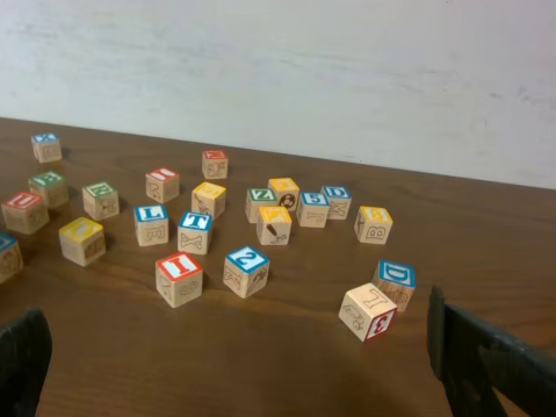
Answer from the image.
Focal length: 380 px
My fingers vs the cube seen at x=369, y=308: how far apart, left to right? 10 centimeters right
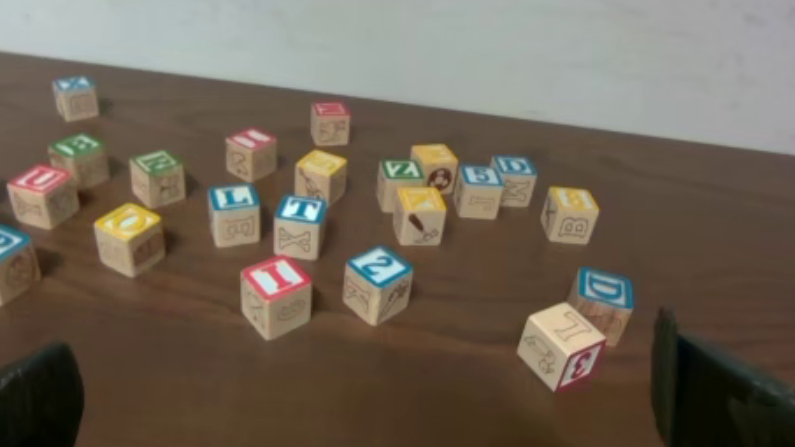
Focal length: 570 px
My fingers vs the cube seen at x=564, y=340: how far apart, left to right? 10 centimeters right
